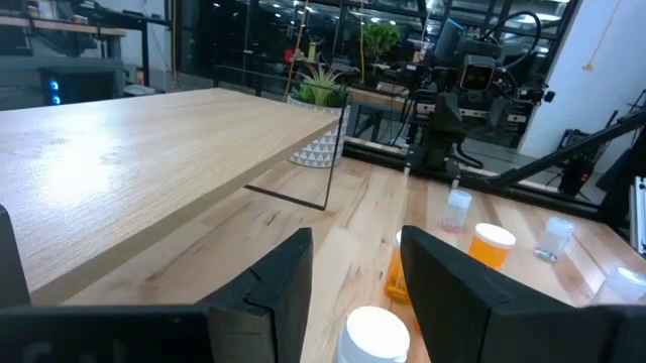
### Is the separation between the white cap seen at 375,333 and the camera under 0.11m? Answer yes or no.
No

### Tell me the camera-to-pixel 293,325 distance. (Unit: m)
0.074m

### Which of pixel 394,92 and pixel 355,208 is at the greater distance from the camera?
Pixel 394,92

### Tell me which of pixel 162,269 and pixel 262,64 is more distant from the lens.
Pixel 262,64

